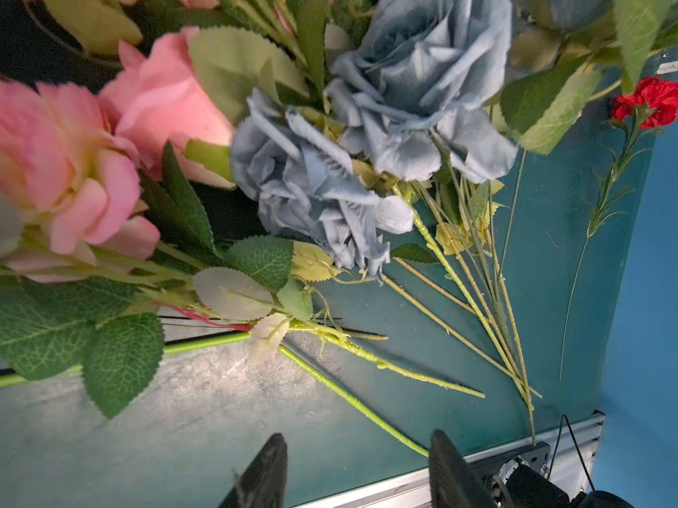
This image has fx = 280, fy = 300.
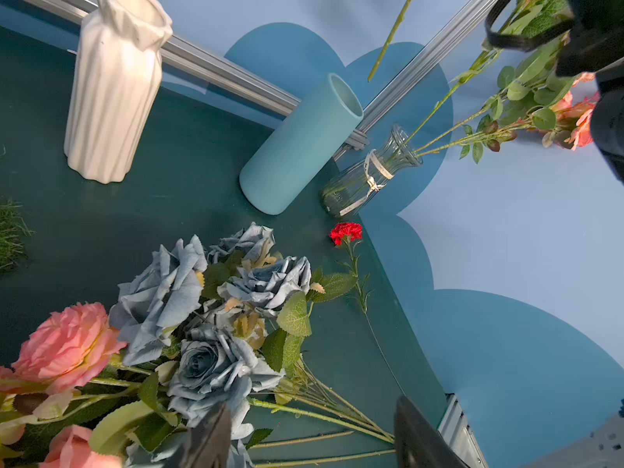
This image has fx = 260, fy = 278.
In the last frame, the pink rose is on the left.
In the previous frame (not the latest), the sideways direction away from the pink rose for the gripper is right.
